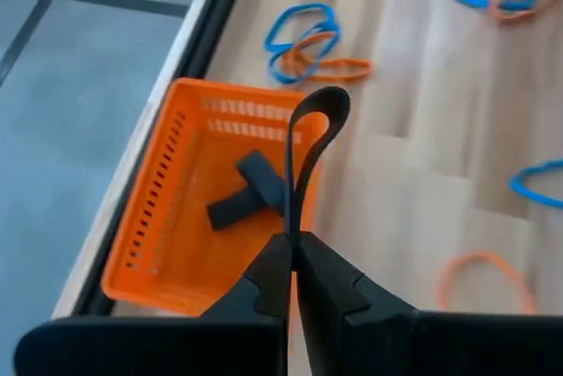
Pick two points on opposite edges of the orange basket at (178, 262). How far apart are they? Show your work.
True span ≈ 15.0 cm
Opposite edges: (171, 310), (250, 87)
Span in the image = √((250 - 171)² + (310 - 87)²) = 237 px
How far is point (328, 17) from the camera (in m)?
0.309
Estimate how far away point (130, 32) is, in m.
1.458
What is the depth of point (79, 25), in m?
1.508
